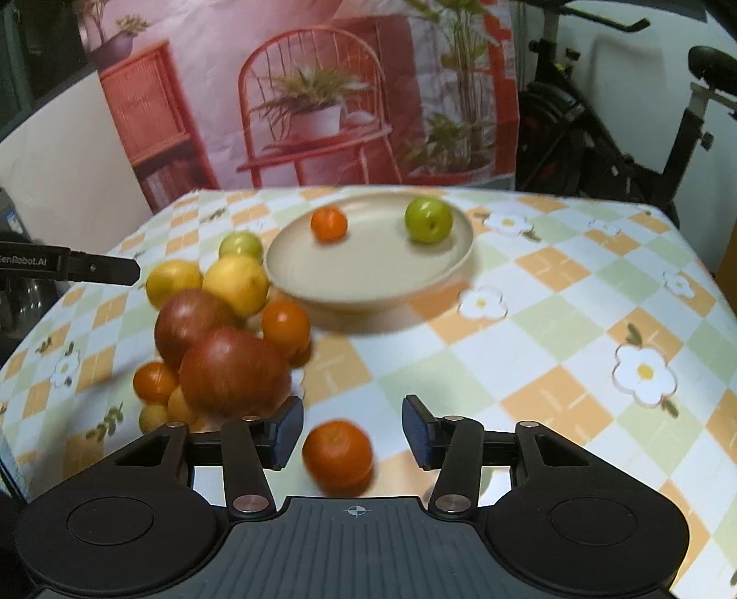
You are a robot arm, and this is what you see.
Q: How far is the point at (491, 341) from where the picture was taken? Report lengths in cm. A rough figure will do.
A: 23 cm
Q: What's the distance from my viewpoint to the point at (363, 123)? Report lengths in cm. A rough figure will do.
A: 89 cm
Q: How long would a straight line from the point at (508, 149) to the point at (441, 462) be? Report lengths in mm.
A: 1297 mm
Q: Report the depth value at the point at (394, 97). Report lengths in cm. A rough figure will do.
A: 86 cm
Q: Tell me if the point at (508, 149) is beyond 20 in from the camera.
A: Yes
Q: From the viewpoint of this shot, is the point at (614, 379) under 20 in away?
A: Yes
